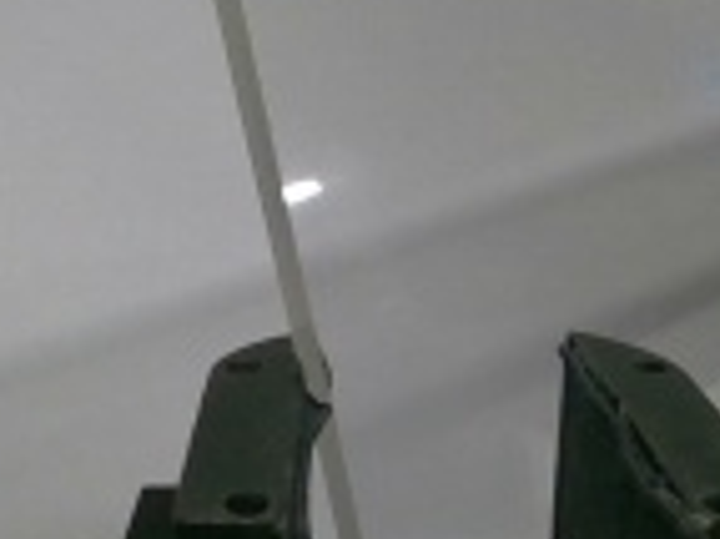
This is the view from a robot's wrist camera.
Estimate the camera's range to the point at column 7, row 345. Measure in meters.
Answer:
0.20 m.
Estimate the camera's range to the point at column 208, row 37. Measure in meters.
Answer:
0.27 m.
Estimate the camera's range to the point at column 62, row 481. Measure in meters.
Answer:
0.18 m.
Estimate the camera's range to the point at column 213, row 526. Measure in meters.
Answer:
0.08 m.
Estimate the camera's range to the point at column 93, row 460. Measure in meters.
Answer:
0.18 m.
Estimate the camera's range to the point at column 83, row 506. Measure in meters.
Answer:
0.17 m.
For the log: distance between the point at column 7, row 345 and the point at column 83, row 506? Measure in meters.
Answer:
0.04 m.
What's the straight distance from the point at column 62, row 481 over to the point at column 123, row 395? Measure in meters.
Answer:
0.02 m.
